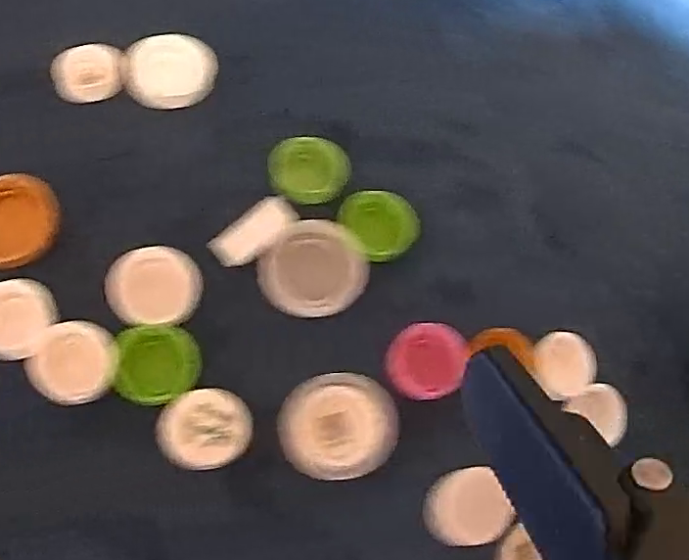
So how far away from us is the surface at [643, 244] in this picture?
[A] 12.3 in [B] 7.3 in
A
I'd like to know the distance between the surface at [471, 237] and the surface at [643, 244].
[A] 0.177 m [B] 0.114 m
B
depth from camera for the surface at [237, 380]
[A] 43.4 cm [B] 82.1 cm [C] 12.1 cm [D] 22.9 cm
D
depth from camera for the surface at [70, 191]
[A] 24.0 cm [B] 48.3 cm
A
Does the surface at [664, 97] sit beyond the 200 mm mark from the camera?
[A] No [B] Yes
B
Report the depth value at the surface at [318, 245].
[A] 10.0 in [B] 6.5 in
A
